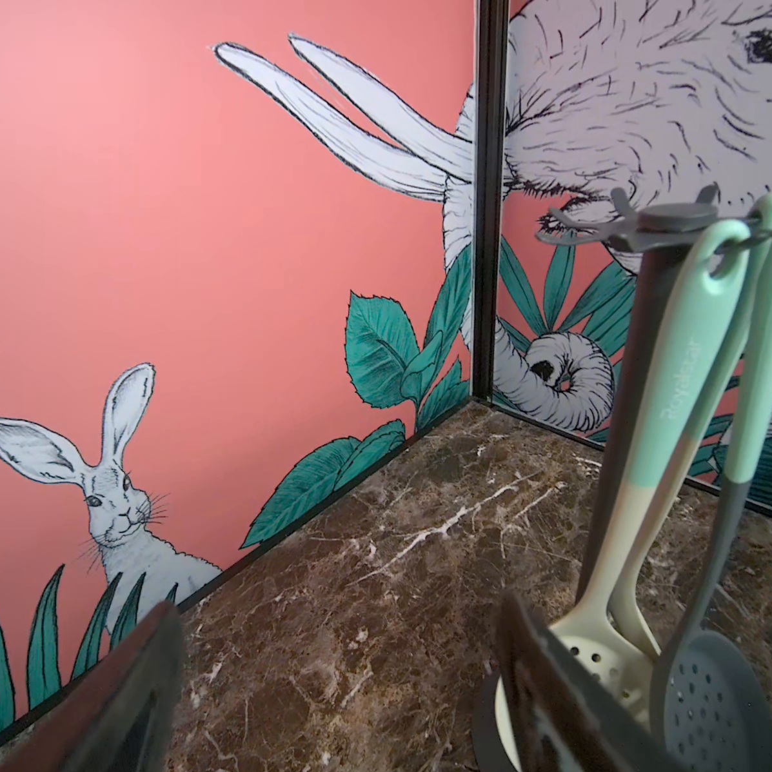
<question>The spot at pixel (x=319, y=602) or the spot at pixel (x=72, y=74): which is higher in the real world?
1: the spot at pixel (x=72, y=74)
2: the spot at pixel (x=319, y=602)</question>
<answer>1</answer>
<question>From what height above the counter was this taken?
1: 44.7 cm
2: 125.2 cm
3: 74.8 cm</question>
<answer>1</answer>
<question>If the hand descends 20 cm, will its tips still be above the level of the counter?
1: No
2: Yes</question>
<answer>2</answer>
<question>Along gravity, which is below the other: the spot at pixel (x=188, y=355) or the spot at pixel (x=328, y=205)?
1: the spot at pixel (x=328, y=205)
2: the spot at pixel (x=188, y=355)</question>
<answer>2</answer>
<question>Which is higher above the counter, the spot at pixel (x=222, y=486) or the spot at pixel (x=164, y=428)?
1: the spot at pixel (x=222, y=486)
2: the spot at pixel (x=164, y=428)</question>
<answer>2</answer>
